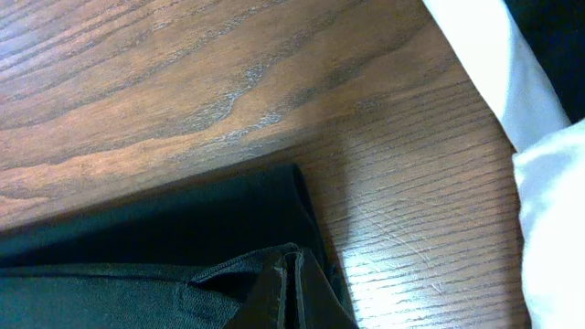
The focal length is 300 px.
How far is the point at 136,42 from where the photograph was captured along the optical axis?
0.158 metres

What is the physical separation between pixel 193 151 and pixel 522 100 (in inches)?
6.22

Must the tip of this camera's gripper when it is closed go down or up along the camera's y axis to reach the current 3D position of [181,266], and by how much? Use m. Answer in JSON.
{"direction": "down", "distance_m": 0.026}

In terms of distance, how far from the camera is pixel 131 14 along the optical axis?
6.13 inches

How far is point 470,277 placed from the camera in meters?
0.149

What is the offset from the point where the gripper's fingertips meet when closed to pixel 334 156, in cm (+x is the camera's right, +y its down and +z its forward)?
(2.3, -3.8, 5.6)

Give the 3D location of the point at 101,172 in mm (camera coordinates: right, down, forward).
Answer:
(-113, 6, 177)

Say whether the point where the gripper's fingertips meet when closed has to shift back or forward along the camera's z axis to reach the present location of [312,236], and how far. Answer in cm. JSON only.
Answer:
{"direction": "forward", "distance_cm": 6.1}

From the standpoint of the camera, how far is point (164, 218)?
171 mm

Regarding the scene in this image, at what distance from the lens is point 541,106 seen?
0.123m

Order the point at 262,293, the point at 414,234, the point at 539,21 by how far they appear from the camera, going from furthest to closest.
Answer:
the point at 414,234 > the point at 539,21 > the point at 262,293

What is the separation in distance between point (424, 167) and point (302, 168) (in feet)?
0.197

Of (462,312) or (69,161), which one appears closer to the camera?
(462,312)

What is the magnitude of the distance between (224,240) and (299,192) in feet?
0.169

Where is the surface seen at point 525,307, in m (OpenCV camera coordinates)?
(0.117, 0.072, 0.146)

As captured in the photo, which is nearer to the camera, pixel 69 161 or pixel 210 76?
pixel 210 76

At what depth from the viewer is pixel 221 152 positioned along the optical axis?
161 mm

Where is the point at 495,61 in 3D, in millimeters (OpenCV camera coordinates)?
(87, -43, 124)

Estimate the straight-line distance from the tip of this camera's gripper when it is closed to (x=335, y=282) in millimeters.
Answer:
76

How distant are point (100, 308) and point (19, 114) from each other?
129 mm

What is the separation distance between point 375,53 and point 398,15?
0.019m

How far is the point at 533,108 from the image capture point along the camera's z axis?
12.3 cm

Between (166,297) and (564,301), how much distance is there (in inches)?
7.28

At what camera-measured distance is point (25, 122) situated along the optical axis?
18.1cm

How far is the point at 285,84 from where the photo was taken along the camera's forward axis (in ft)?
0.485

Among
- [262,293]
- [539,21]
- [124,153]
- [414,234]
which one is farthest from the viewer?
[124,153]

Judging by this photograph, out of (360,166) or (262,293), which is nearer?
(262,293)
